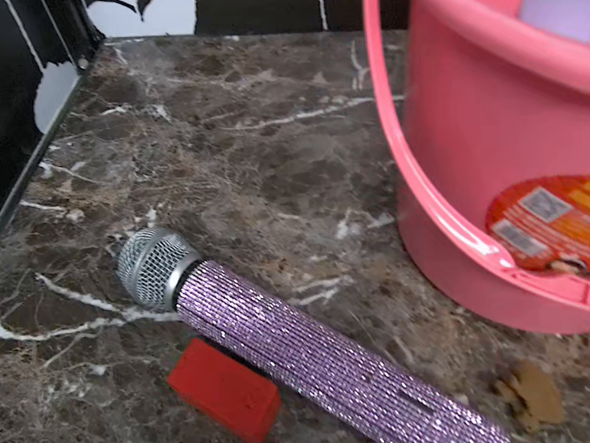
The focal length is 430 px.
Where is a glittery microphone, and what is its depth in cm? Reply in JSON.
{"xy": [440, 435], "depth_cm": 20.1}
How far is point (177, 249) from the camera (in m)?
0.269
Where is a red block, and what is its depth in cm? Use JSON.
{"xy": [211, 380], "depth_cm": 23.6}
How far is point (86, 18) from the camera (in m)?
0.519
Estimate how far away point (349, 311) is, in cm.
27.8
